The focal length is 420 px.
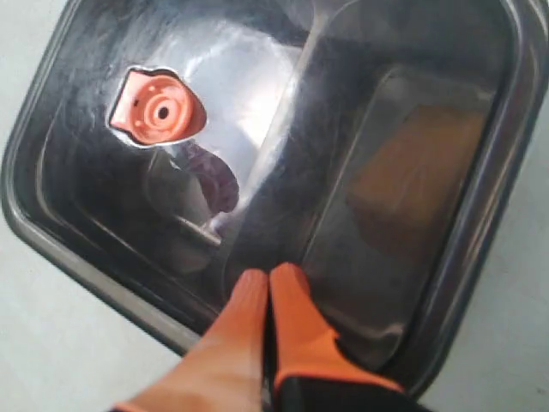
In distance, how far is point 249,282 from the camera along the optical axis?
0.10 meters

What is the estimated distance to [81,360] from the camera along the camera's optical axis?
283mm

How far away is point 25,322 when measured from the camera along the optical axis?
319 mm

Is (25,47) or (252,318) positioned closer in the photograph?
(252,318)

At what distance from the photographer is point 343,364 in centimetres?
7.3

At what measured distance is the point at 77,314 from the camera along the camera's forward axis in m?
0.29

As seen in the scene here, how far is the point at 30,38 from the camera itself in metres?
0.40

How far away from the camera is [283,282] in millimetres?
105

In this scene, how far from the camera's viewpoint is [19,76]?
0.40m

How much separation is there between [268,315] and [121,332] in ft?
0.68

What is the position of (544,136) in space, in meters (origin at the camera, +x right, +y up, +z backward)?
(0.108, 0.020, -0.170)

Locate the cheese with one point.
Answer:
(420,163)

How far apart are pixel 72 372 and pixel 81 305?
0.04 m

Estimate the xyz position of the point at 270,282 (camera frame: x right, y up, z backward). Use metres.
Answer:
(-0.001, -0.024, -0.105)

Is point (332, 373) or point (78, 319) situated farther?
point (78, 319)

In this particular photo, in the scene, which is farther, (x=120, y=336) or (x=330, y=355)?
(x=120, y=336)

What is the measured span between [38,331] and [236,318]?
0.28m

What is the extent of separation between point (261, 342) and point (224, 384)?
0.054ft
